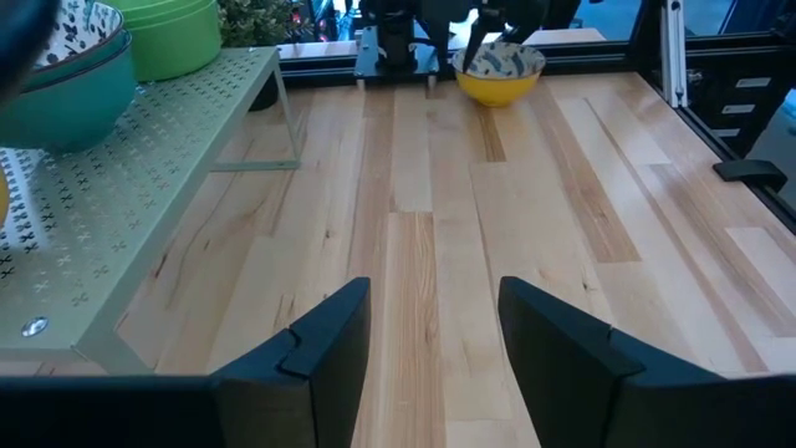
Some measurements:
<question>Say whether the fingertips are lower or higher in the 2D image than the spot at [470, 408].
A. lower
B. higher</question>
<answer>B</answer>
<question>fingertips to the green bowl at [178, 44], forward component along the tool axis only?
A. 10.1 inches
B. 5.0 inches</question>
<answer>A</answer>
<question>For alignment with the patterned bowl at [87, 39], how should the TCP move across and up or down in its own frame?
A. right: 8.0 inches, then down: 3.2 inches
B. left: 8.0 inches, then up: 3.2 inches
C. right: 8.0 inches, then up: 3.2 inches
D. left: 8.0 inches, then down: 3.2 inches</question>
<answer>B</answer>
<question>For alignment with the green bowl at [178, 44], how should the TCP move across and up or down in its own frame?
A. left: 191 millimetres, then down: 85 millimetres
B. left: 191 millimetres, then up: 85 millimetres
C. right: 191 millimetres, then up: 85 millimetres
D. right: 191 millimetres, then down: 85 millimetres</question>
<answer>B</answer>
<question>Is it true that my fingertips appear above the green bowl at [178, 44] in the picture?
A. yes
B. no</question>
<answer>B</answer>
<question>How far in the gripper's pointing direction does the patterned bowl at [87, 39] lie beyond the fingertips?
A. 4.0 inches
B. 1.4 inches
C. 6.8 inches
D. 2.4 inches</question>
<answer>C</answer>
